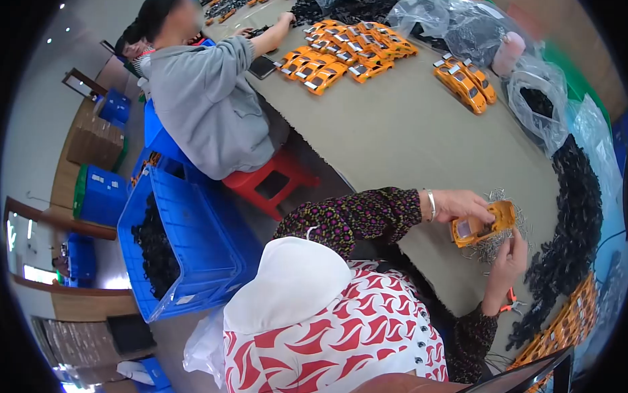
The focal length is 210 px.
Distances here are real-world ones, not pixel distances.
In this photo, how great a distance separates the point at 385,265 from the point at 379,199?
191mm

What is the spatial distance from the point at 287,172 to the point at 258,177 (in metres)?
0.210

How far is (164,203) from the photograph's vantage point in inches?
27.06

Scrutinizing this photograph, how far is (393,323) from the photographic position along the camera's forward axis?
0.680 ft

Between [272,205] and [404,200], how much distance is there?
2.688 ft

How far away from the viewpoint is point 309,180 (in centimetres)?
117.2

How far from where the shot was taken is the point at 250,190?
35.52 inches

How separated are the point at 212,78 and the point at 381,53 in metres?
0.436

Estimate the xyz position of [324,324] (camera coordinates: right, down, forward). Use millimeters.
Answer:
(8, 114, 162)

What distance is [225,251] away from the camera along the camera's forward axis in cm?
85.8

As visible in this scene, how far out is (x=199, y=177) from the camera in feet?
3.798

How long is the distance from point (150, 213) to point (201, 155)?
1.892 feet

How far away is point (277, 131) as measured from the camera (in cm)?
72.2

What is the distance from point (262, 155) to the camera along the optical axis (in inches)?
27.22

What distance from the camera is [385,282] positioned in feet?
0.902

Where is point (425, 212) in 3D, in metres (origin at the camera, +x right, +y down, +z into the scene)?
(0.183, 0.026, 0.306)

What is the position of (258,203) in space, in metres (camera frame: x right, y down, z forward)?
(-0.270, 0.032, 0.988)
